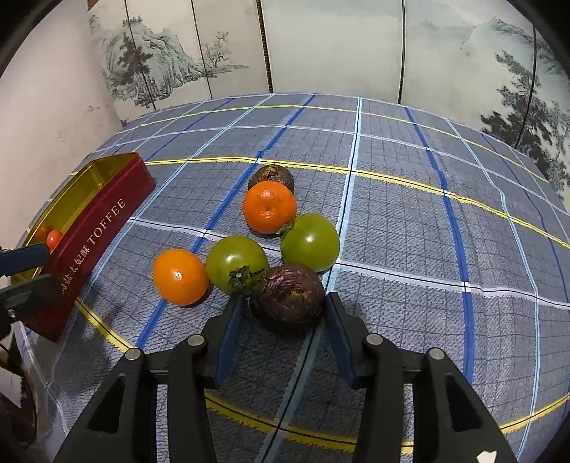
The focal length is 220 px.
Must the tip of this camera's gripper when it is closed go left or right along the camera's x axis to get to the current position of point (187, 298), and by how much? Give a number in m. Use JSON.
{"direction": "left", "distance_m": 0.058}

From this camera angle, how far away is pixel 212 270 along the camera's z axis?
4.58 inches

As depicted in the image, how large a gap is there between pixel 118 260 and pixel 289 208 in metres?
0.166

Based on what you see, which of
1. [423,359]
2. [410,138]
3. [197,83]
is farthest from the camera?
[197,83]

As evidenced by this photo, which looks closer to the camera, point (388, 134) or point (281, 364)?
point (281, 364)

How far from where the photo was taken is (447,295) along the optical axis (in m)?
0.115

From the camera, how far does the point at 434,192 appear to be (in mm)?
178

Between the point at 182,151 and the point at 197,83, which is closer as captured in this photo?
the point at 182,151

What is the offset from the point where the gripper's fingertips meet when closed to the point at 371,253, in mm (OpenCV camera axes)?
(61, -28, 15)

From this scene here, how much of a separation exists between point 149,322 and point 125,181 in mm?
156

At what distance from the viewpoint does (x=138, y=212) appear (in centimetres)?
20.4

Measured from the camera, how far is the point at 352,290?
129mm

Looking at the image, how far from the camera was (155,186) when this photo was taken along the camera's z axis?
0.233 meters

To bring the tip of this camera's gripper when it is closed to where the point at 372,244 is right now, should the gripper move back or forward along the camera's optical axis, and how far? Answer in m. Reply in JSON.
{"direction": "forward", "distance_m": 0.020}

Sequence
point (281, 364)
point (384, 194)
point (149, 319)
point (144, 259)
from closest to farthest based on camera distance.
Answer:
point (281, 364) → point (149, 319) → point (144, 259) → point (384, 194)

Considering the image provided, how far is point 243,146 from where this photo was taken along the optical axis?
0.262m

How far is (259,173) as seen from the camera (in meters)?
0.176

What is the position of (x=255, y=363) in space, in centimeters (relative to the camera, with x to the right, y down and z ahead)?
(-1.5, 6.8, 10.7)

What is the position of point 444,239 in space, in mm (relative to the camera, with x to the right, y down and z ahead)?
(132, -2, 144)

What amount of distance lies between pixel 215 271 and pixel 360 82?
2.678 ft

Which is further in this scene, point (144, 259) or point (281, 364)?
point (144, 259)

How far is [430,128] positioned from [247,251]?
385 mm

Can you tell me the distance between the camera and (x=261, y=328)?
12.0 centimetres

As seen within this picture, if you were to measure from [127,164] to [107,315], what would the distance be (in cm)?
15.7

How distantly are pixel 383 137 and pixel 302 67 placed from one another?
2.007 feet

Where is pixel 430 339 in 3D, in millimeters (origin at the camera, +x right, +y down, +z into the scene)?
(89, 59, 100)

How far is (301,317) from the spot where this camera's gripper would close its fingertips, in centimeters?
2.9
